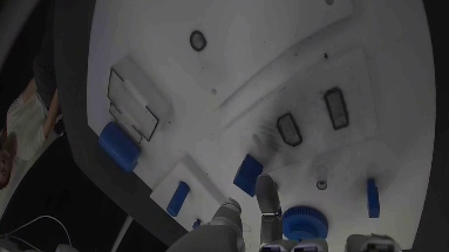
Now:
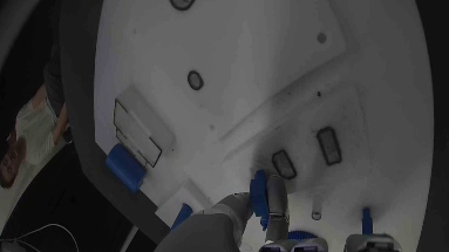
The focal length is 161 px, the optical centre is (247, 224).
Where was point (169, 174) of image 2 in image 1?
[165, 150]
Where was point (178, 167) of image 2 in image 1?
[175, 141]
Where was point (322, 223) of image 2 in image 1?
[327, 194]
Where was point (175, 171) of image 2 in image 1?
[171, 147]
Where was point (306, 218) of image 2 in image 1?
[310, 189]
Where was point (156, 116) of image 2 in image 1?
[153, 86]
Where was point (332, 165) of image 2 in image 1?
[339, 130]
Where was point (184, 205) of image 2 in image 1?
[181, 183]
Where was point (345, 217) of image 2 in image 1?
[349, 189]
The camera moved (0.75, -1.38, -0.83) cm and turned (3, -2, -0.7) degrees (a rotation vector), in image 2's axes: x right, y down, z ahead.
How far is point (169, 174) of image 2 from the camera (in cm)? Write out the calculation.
Match in image 1: (165, 150)
Lens distortion: too large to triangulate
Depth ≈ 20.8 cm
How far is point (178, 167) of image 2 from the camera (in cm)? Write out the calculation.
Match in image 1: (175, 141)
Lens distortion: too large to triangulate
Depth ≈ 18.9 cm
